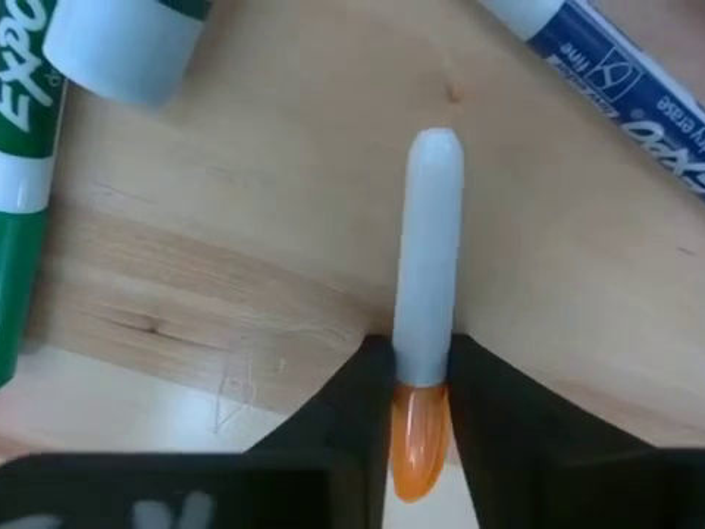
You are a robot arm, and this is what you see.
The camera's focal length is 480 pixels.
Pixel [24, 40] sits 7.2 centimeters from the camera.
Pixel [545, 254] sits 8.6 centimeters from the camera.
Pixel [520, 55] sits 7.2 centimeters from the camera.
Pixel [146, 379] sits 10.2 centimeters from the camera.
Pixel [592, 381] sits 9.9 centimeters from the camera.
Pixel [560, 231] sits 8.4 centimeters from the camera.
